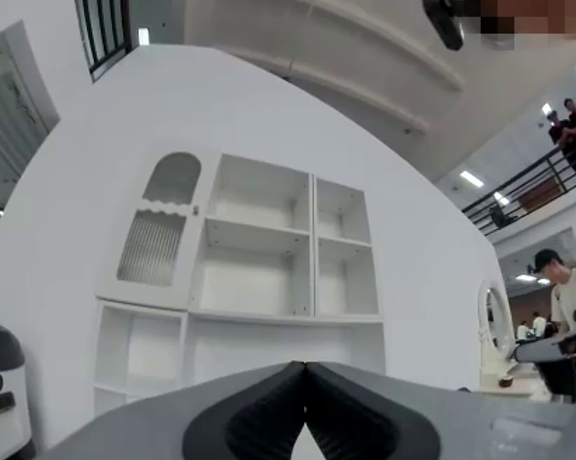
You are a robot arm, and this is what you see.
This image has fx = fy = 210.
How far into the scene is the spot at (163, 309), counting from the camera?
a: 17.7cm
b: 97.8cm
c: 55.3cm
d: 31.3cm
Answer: c: 55.3cm
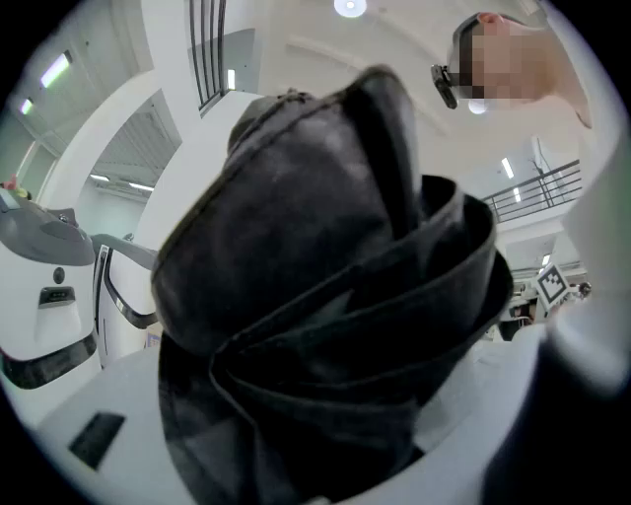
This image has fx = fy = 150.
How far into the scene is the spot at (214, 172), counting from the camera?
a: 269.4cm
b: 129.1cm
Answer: b: 129.1cm
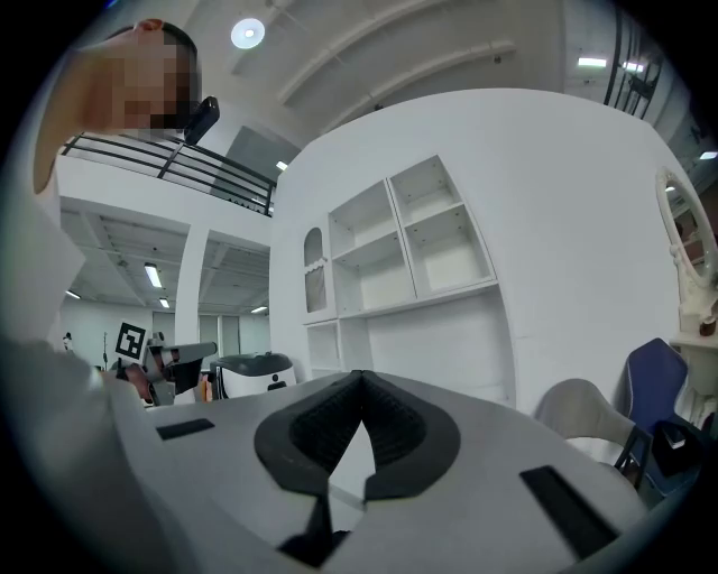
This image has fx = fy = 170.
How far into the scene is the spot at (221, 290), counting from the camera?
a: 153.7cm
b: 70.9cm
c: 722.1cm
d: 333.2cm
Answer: d: 333.2cm
